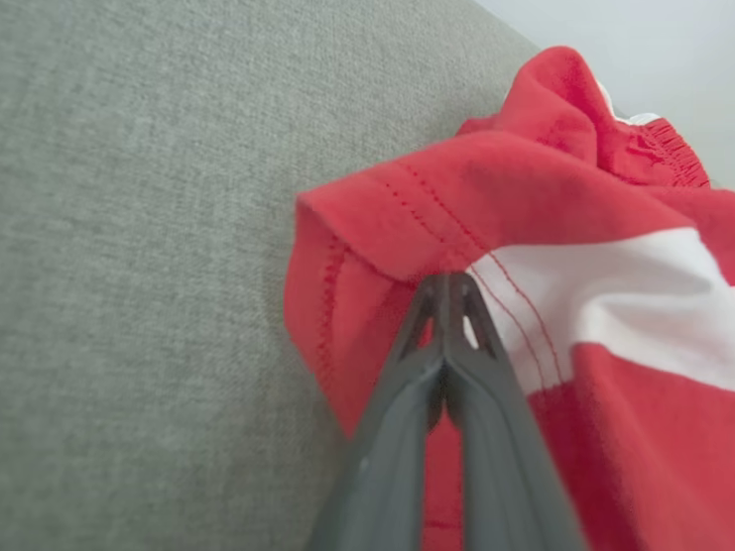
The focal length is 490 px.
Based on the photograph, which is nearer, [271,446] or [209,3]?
[271,446]

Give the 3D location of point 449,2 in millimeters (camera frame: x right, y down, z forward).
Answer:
(43, -150, 248)

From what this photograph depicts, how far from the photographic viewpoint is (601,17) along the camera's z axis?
17.53 inches

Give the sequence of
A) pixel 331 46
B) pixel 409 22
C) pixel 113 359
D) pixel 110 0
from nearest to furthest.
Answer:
pixel 113 359, pixel 110 0, pixel 331 46, pixel 409 22

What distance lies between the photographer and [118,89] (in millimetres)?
106

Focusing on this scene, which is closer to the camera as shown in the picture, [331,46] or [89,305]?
[89,305]

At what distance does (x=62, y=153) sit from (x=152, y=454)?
0.189 feet

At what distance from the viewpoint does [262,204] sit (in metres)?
0.116

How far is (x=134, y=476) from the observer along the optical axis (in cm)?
8.5

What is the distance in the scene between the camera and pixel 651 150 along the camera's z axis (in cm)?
18.9

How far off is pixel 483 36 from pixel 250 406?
23.6 cm

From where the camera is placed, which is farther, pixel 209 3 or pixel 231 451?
pixel 209 3

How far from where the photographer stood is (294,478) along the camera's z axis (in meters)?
0.099

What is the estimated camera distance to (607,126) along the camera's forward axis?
0.177 m

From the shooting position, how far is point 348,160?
137 mm

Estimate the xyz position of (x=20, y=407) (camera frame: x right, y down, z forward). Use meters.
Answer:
(-0.053, 0.020, 0.080)

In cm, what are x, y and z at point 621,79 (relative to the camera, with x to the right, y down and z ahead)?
(29.9, -23.3, 52.2)

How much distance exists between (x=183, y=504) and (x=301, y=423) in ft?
0.080

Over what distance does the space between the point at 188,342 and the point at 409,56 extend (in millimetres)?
141

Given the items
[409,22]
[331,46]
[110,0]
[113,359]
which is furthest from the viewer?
[409,22]

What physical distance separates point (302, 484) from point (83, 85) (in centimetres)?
9.2

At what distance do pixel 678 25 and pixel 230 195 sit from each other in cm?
55.3

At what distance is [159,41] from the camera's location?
0.116 m
